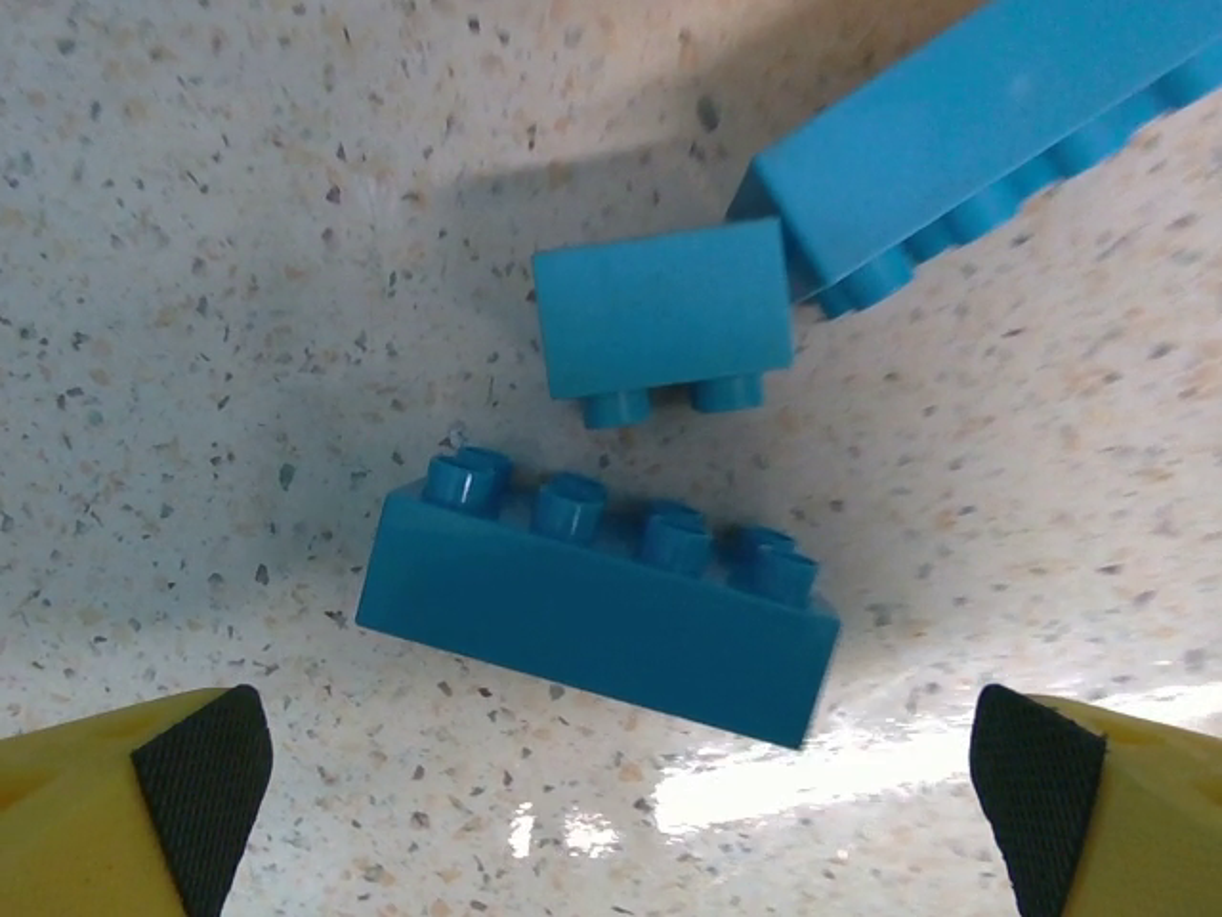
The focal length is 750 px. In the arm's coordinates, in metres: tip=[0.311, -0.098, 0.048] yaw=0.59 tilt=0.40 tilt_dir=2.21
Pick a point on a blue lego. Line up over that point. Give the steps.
Blue lego: at (625, 606)
Spot straight below the gripper: (622, 708)
Offset right in the image ≈ 0.000 m
Offset up in the image ≈ 0.014 m
Image right, in the arm's axes = (cos(yaw), sin(yaw)) = (cos(0.59), sin(0.59)) = (0.831, 0.556)
Image up, in the arm's axes = (-sin(yaw), cos(yaw)) = (-0.556, 0.831)
Move = offset right × image right + offset up × image up = 0.000 × (0.831, 0.556) + 0.014 × (-0.556, 0.831) = (-0.008, 0.012) m
Goal = tip + move = (0.311, -0.098) + (-0.008, 0.012) = (0.303, -0.086) m
Length of the move = √((-0.008)² + 0.012²) = 0.014 m
Already lined up (within 0.02 m)? 0.014 < 0.02, so yes
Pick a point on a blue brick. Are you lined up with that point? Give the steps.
Blue brick: at (684, 306)
Spot straight below the gripper: (622, 708)
Offset right in the image ≈ 0.008 m
Offset up in the image ≈ 0.054 m
Image right, in the arm's axes = (cos(yaw), sin(yaw)) = (cos(0.59), sin(0.59)) = (0.831, 0.556)
Image up, in the arm's axes = (-sin(yaw), cos(yaw)) = (-0.556, 0.831)
Move = offset right × image right + offset up × image up = 0.008 × (0.831, 0.556) + 0.054 × (-0.556, 0.831) = (-0.023, 0.049) m
Goal = tip + move = (0.311, -0.098) + (-0.023, 0.049) = (0.288, -0.049) m
Length of the move = √((-0.023)² + 0.049²) = 0.054 m
Lined up (within 0.02 m)? 0.054 ≥ 0.02, so no
